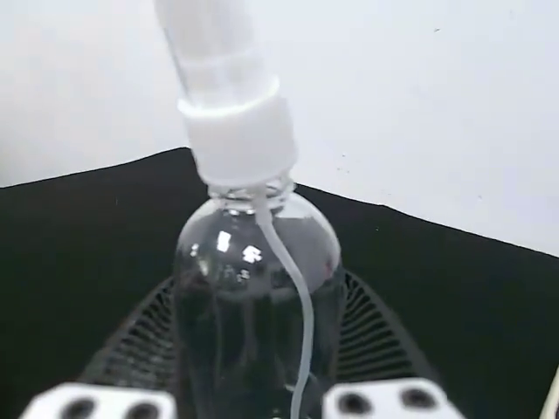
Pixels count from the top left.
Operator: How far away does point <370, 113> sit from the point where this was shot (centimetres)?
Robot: 36.4
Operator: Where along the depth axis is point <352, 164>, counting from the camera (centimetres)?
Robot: 39.4
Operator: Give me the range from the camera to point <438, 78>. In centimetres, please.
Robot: 31.9
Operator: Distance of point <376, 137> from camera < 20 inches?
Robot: yep
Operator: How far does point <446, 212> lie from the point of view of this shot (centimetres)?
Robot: 35.3
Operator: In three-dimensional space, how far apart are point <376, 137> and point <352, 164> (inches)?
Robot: 1.5
